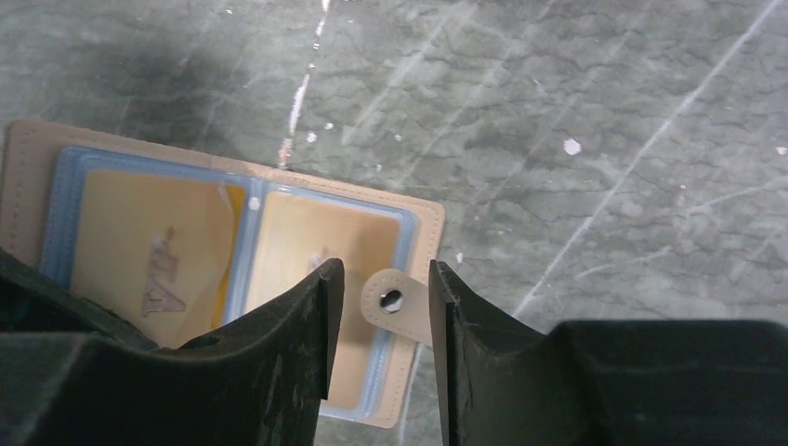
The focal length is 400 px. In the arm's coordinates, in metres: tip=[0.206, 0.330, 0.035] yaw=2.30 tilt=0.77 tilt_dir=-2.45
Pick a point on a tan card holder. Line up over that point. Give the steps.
Tan card holder: at (423, 218)
Where the gripper would land: (386, 259)
Gap right in the image ≈ 0.017 m
Gap up in the image ≈ 0.017 m
Image right, in the arm's axes = (cos(yaw), sin(yaw)) = (cos(2.30), sin(2.30)) = (-0.666, 0.746)
Image up, in the arm's axes = (-sin(yaw), cos(yaw)) = (-0.746, -0.666)
Move = gap right · image right + gap up · image up = 0.017 · (-0.666, 0.746) + 0.017 · (-0.746, -0.666) = (-0.024, 0.001) m
Target = tip + move = (0.206, 0.330) + (-0.024, 0.001) = (0.182, 0.331) m
Distance to move = √((-0.024)² + 0.001²) = 0.024 m
Lined up before moving (within 0.02 m)? 0.024 ≥ 0.02, so no
